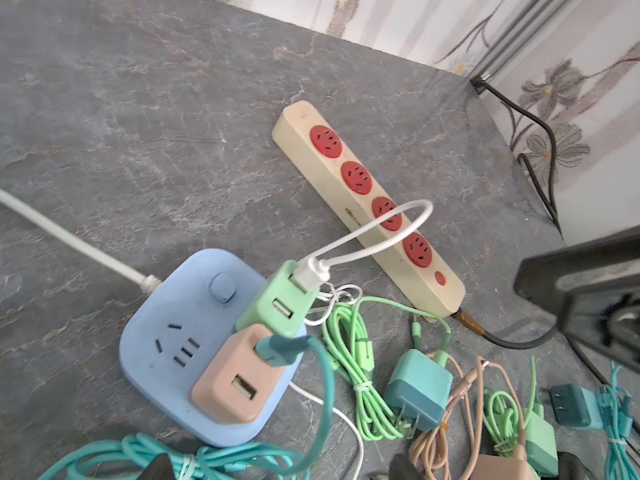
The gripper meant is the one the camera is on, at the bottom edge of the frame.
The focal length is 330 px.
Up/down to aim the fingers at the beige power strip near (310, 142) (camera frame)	up
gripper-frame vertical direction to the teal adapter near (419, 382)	down
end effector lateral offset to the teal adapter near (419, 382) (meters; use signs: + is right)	0.10
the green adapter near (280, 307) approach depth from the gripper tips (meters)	0.09
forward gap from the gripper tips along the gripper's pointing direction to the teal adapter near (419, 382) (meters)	0.13
